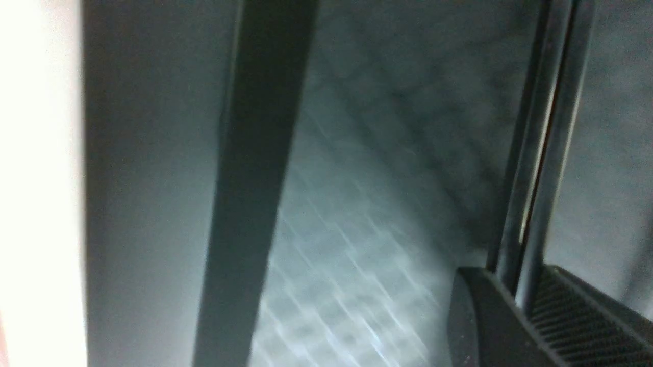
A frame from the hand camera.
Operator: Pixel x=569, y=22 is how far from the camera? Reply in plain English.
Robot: 4.1 inches from the camera.
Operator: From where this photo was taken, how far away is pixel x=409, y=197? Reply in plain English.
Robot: Looks like 5.0 inches.
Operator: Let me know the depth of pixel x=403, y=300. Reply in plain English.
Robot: 5.4 inches from the camera.
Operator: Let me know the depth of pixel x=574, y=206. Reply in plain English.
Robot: It's about 4.8 inches away.
